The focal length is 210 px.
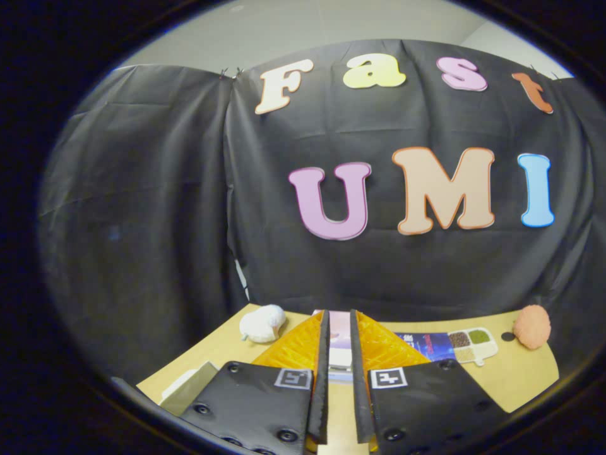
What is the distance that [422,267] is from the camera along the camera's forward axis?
2.165 feet

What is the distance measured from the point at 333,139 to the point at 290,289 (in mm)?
799

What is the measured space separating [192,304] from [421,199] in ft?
3.36

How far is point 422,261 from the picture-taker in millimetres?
657

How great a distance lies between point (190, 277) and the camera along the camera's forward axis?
2.531 ft

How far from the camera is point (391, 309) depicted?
74.2cm

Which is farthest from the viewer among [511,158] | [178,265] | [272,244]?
[272,244]

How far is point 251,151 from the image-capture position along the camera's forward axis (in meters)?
0.97

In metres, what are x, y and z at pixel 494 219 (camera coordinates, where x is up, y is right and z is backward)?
(0.042, 0.658, -0.494)

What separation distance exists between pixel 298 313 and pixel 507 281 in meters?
0.96

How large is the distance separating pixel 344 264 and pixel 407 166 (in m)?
0.50

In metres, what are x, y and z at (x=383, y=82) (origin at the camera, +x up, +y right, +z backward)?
(0.720, 0.291, -0.623)

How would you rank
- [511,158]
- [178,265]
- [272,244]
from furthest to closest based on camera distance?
[272,244], [178,265], [511,158]

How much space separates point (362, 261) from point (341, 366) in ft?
1.58

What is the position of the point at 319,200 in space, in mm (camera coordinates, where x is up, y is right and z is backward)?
(128, 66, -836)

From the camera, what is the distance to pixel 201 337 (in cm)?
72.5

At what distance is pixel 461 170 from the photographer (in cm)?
53.7

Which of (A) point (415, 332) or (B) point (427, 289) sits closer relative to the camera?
(A) point (415, 332)

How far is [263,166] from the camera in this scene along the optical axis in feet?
3.12

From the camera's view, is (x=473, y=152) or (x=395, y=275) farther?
(x=395, y=275)

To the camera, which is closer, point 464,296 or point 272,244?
point 464,296

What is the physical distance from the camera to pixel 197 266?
2.674 feet

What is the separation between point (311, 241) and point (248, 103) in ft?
3.13
